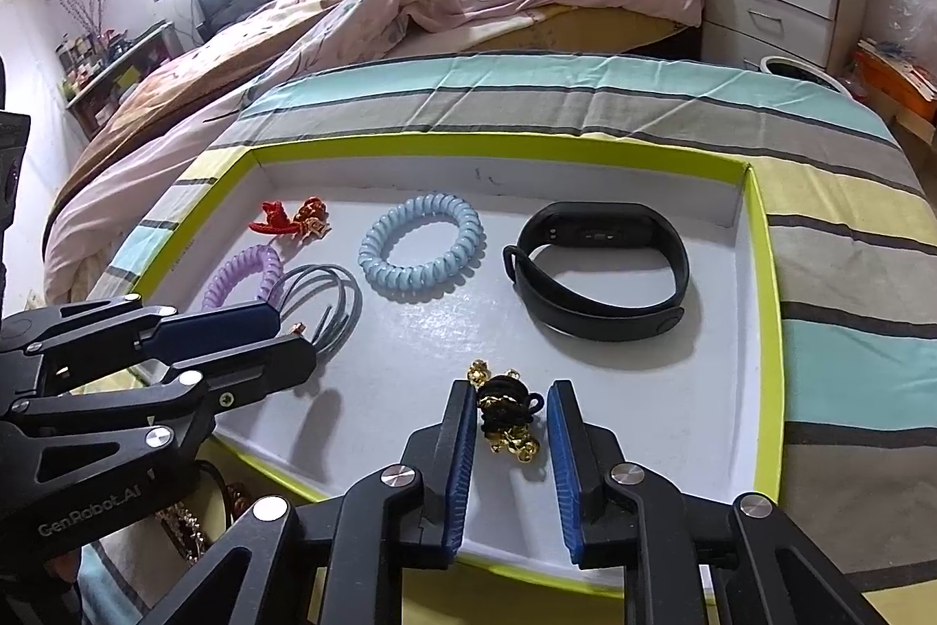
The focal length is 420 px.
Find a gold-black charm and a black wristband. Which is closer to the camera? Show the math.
Gold-black charm: at (509, 405), depth ≈ 12.3 cm
Black wristband: at (585, 226), depth ≈ 15.7 cm
Compare the depths: 12.3 < 15.7
Closer: gold-black charm
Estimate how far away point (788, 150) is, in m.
0.19
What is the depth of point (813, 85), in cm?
22.2
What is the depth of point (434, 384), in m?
0.14
